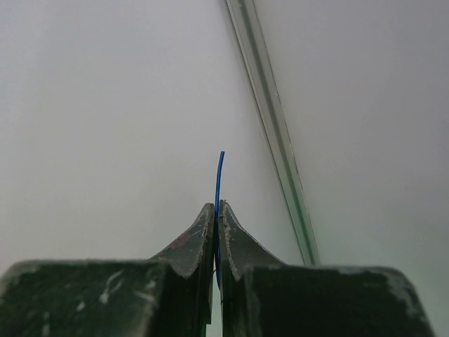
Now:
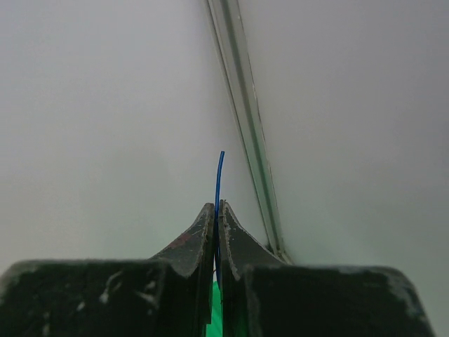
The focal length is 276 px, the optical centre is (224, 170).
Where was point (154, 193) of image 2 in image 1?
hidden
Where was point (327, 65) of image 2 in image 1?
[351, 136]
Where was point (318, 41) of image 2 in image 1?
[342, 118]
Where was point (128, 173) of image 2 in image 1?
[184, 220]
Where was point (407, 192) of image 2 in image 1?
[429, 244]
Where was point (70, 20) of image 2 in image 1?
[148, 106]
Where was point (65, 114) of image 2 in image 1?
[139, 174]
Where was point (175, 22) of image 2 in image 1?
[225, 99]
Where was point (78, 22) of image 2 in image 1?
[154, 106]
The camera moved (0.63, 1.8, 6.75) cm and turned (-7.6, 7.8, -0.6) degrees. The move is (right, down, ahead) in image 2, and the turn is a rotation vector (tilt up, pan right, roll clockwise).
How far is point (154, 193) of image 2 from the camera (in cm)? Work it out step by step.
In image 1: hidden, so can't triangulate
Estimated depth ~ 46.4 cm
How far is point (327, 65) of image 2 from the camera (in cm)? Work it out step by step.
In image 1: (351, 136)
Lens distortion: small
Corrected for the turn = (351, 136) rotated by (7.6, -7.8, 0.6) degrees = (311, 102)
Shift in y = 102 - 65 = 37 px
Pixels from centre = 102 - 170 = -68 px
Depth = (focal length * move down - pixels from centre * move ahead) / shift = (276 * 1.8 - (-68) * 6.75) / 37 = (496.8 - (-459)) / 37 = 955.8 / 37 = 25.8 cm
